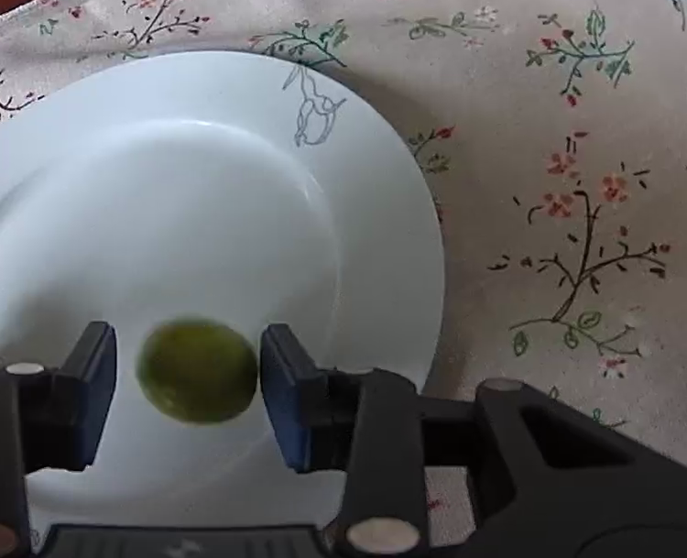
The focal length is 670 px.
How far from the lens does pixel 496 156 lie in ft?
0.738

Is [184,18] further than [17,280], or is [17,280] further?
[184,18]

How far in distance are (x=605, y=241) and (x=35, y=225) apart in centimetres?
20.0

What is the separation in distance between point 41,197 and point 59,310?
0.054 meters

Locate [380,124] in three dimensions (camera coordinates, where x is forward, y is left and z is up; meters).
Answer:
(0.218, -0.013, 0.050)

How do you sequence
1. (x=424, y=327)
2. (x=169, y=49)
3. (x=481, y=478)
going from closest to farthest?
1. (x=481, y=478)
2. (x=424, y=327)
3. (x=169, y=49)

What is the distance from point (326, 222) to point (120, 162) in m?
0.088

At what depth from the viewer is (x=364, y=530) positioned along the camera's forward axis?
6.5 centimetres

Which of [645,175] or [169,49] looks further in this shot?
[169,49]

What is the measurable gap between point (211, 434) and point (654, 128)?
0.172 metres

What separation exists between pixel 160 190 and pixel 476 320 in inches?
4.71

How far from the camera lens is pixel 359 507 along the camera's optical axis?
0.069 m

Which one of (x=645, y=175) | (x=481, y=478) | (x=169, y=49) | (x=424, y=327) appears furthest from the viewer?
(x=169, y=49)

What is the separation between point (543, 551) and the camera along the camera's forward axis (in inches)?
2.41

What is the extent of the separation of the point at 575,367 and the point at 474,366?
0.094ft

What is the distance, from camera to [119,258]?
0.735 feet

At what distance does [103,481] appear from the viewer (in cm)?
18.3

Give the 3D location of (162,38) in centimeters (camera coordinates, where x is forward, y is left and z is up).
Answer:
(28.3, 7.9, 10.7)

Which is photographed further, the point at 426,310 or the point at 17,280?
the point at 17,280

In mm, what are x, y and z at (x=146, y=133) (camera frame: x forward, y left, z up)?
(248, 75, 55)

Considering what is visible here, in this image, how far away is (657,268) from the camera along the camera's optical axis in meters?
0.194

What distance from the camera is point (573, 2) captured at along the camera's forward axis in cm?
23.6

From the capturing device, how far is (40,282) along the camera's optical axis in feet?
0.733
